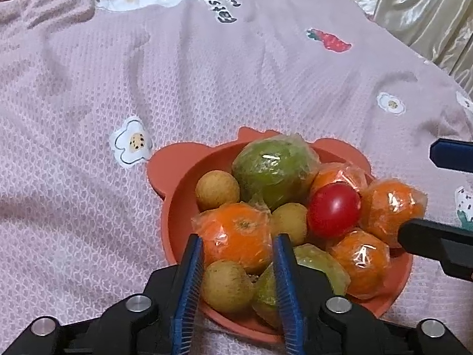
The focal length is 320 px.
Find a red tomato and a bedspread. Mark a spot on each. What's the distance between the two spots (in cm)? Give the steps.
Red tomato: pixel (334, 209), depth ≈ 15.9 cm
Bedspread: pixel (32, 150), depth ≈ 14.8 cm
Offset across the image ≈ 16.6 cm
Depth offset = 15.9 - 14.8 = 1.1 cm
Distance = √(offset across the image² + depth offset²) = √(16.6² + 1.1²) = 16.6 cm
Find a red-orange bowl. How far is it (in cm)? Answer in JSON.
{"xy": [172, 219], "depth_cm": 15.5}
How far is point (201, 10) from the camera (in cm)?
35.0
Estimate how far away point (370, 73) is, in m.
0.320
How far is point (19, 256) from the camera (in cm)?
12.5
